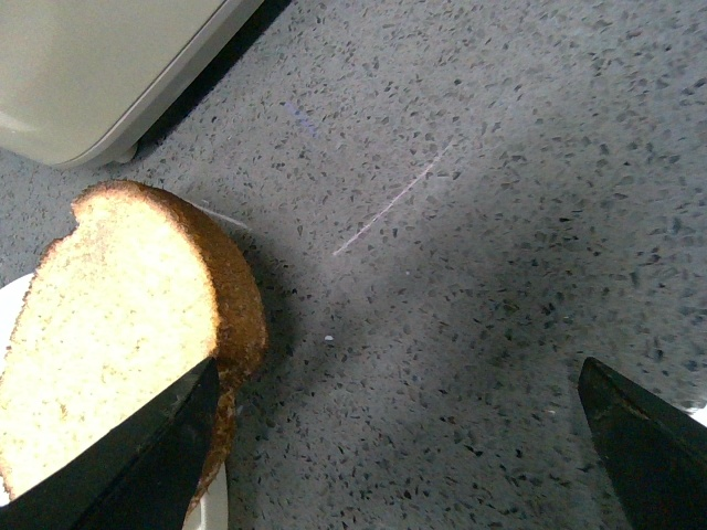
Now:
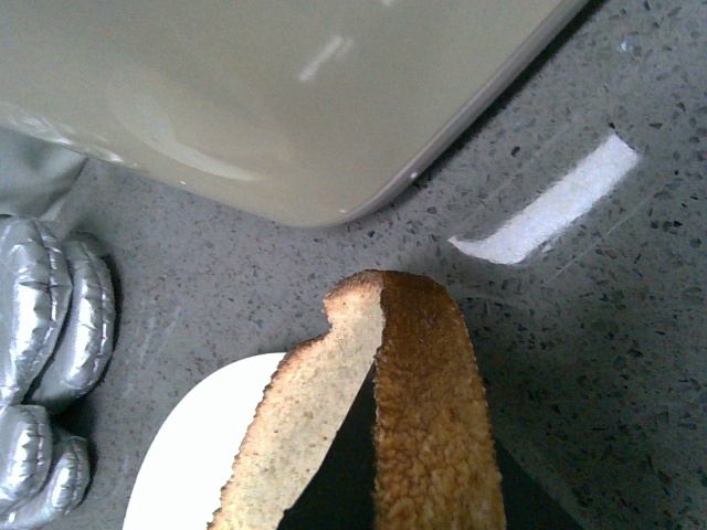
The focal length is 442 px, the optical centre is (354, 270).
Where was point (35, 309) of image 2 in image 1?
out of view
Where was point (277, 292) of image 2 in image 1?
[57, 228]
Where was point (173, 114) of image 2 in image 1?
out of view
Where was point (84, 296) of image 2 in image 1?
out of view
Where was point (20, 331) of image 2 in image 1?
out of view
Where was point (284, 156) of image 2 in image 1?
[2, 96]
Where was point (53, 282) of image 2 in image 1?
out of view
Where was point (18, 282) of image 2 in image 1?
out of view
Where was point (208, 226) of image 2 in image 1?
[12, 179]
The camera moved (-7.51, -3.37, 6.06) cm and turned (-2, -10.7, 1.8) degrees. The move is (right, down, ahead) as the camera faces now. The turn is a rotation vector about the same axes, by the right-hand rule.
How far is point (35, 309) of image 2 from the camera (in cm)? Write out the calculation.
In image 1: out of view, so can't triangulate
Estimated depth ≈ 23.0 cm
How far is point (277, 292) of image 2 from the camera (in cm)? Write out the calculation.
In image 1: (57, 228)
Lens distortion: small
With the camera's turn undone = (57, 228) rotated by (2, 10.7, -1.8) degrees = (163, 224)
Parallax in x = 163 − 277 = -114 px
Pixels from centre = 163 − 354 = -191 px
Depth = (focal length × move right − pixels from centre × move ahead) / parallax = (442 × (-7.51) − (-191) × 6.06) / (-114) = (-3319.42 − (-1157.46)) / (-114) = -2161.96 / (-114) = 19.0 cm
